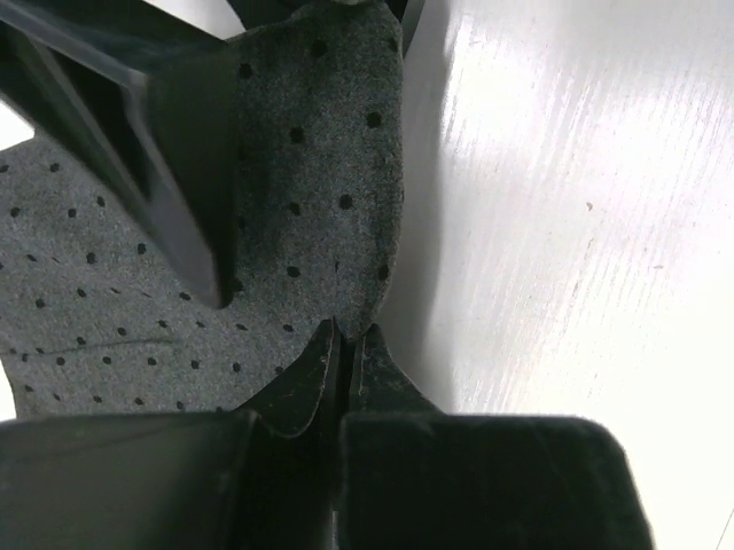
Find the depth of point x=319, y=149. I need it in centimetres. Point x=319, y=149 sits about 15.5 cm away.
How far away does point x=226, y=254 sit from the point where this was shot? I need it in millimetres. Maybe 128 mm.
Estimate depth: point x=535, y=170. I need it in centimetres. It's 16.3 cm away.
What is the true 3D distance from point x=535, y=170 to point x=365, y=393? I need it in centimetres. That's roughly 11.7 cm.
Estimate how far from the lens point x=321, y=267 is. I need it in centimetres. Roughly 16.3 cm.
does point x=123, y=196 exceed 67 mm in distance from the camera yep
